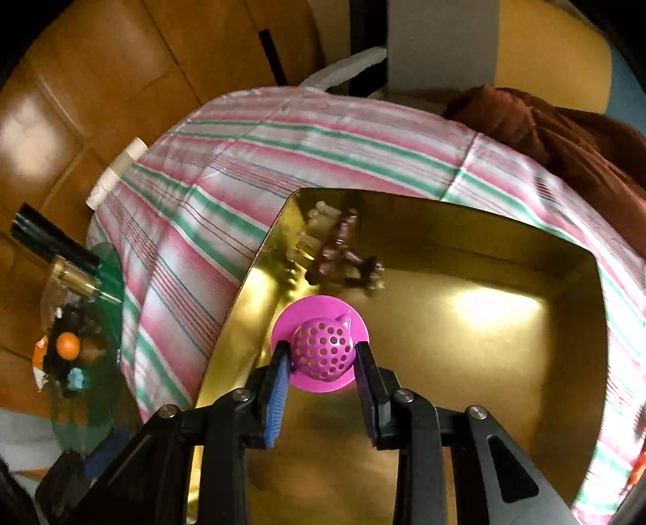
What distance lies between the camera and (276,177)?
0.29 metres

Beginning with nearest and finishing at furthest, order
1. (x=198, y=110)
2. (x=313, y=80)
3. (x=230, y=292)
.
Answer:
(x=230, y=292)
(x=313, y=80)
(x=198, y=110)

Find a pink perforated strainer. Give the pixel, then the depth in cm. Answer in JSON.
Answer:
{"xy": [323, 349], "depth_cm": 10.6}

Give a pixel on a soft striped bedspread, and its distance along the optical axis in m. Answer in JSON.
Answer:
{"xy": [242, 169], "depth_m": 0.316}

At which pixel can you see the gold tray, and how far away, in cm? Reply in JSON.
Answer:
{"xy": [464, 323], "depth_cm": 17.0}

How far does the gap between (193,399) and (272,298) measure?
12.3 centimetres

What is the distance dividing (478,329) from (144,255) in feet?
1.35

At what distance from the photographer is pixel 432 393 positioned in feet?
0.51

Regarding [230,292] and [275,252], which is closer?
[275,252]

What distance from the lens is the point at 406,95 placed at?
659 mm

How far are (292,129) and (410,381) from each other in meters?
0.37

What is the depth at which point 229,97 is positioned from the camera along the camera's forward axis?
1.680 feet

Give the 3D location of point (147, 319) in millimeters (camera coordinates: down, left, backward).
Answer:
(42, 198, -231)

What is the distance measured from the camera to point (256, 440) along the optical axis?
6.3 cm

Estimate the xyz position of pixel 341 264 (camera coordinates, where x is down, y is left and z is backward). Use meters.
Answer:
(-0.014, -0.015, -0.185)

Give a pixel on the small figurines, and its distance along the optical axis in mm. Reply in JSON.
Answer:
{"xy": [343, 250], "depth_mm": 171}

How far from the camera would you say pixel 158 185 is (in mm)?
376

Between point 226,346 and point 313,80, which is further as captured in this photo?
point 313,80

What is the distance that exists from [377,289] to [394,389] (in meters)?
0.12

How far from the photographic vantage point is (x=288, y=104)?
38.8 cm

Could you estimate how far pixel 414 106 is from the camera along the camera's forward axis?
0.61m
